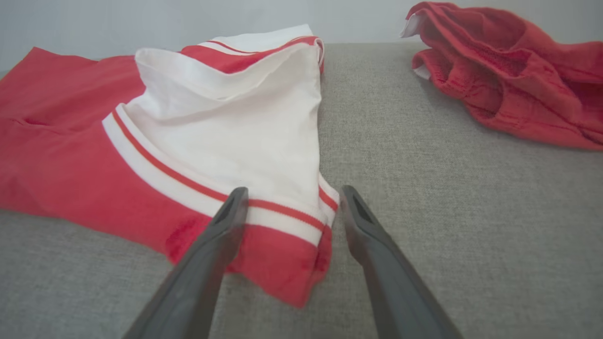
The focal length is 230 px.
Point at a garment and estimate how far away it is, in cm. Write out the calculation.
Position in the image: (524, 79)
Endpoints: (490, 127), (524, 20)
Size in the image = sqrt((524 - 490)**2 + (127 - 20)**2) = 112 px
Real size ~ 6.1 cm
Depth = focal length * real size / size in the image = 230 * 6.1 / 112 = 12.5 cm
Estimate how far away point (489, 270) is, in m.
0.099
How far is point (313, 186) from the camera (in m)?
0.125
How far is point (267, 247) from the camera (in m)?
0.103
